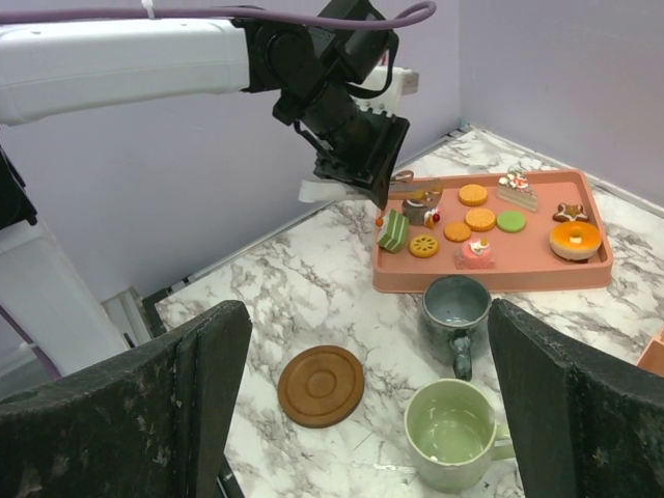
To centre the grey-blue mug @ (454, 306) by trimming the frame, which side should I trim, left or right? Answer: left
For someone standing behind the camera and looking the same way, is the pale green mug @ (454, 431) to their left or right? Answer: right
Suppose two copies of the grey-blue mug @ (454, 306) slid sideways at the same speed in opposite directions. Which way, left or right, is the one that exits the photo first going? Answer: right
Scanning the photo from top to bottom, do you reach the pale green mug @ (454, 431) before the grey-blue mug @ (454, 306)? Answer: no
